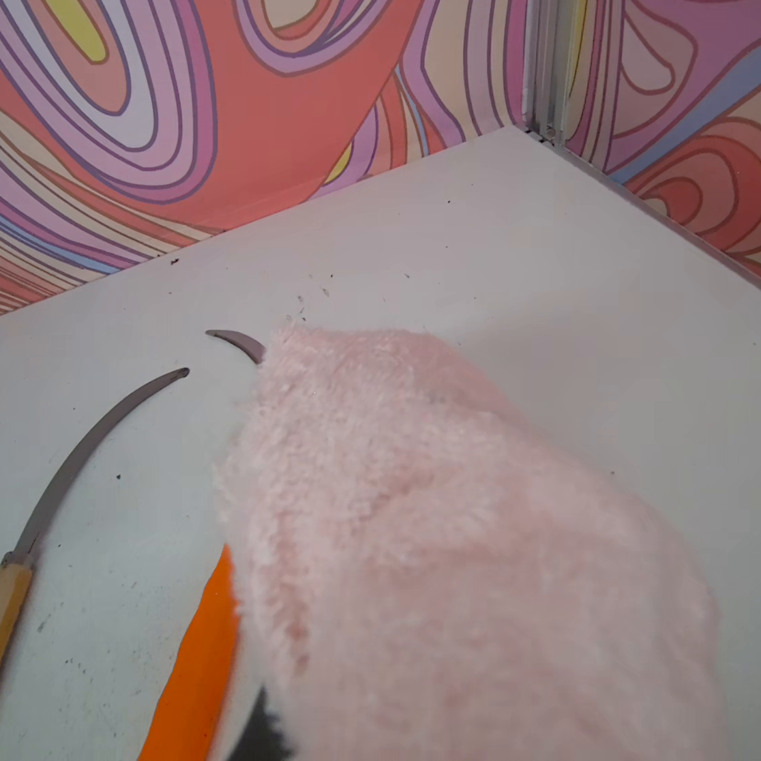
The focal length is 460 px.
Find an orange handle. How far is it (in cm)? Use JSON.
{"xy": [206, 650], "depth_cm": 23.3}
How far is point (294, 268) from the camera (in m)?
0.46
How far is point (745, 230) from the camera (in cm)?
38.2
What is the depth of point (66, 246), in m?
0.53
